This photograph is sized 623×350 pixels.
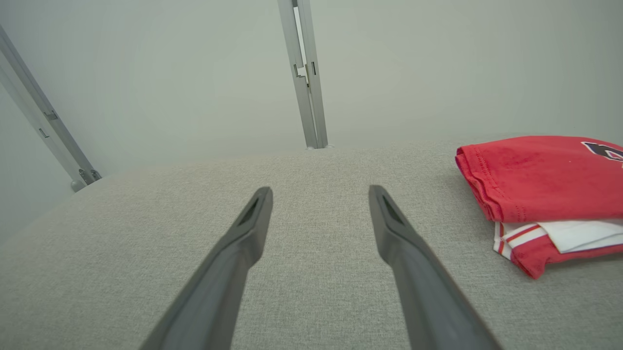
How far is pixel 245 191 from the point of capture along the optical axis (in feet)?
1.266

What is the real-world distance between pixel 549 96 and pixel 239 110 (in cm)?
90.8

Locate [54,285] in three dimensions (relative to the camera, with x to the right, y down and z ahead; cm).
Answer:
(-32.7, 14.4, 28.9)

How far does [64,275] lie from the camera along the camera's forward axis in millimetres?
301

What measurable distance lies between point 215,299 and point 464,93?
79.5 centimetres

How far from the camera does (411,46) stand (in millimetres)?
627

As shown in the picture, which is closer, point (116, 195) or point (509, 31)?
point (116, 195)

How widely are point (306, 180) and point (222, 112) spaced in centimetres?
56.1

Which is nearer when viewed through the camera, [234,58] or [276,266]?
[276,266]

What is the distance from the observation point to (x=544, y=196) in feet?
0.727

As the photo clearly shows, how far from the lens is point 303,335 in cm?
19.9

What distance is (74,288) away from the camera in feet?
0.920

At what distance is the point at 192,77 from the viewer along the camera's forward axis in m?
0.767

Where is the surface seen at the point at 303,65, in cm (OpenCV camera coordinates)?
(-1.8, -31.4, 69.9)

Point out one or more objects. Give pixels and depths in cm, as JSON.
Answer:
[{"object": "garment", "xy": [540, 180], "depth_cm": 23.6}]

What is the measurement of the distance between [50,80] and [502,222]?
1360mm

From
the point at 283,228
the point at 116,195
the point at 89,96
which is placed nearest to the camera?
the point at 283,228

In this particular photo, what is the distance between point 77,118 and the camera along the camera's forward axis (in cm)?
91.6
